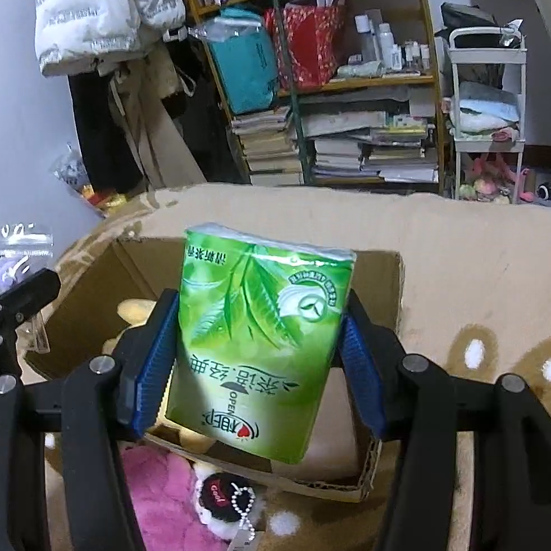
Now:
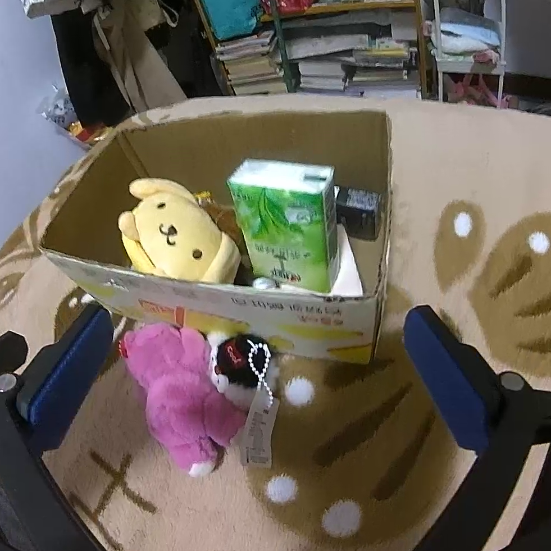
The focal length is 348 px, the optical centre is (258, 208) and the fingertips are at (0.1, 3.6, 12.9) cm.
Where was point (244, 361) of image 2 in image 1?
[227, 502]
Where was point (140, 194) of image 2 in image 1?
[129, 318]
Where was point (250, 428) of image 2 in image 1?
out of view
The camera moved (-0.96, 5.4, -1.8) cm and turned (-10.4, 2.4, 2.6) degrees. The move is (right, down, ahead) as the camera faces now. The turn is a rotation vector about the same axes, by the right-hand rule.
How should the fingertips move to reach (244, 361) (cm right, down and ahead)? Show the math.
Match in image 1: (227, 502)
Lens distortion: too large to triangulate
Depth ≈ 20.4 cm
Right of the camera ≈ -0.9 cm
Down from the camera ≈ 9.7 cm
From the fingertips = (right, down, depth) - fingertips = (-0.9, 9.7, 20.4) - (0.1, 3.6, 12.9) = (-1.0, 6.1, 7.5) cm
Between the fingers? no
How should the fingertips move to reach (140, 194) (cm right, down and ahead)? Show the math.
Match in image 1: (129, 318)
Lens distortion: too large to triangulate
Depth ≈ 25.6 cm
Right of the camera ≈ -9.1 cm
Down from the camera ≈ -1.1 cm
From the fingertips = (right, down, depth) - fingertips = (-9.1, -1.1, 25.6) - (0.1, 3.6, 12.9) = (-9.2, -4.7, 12.7) cm
Between the fingers? no
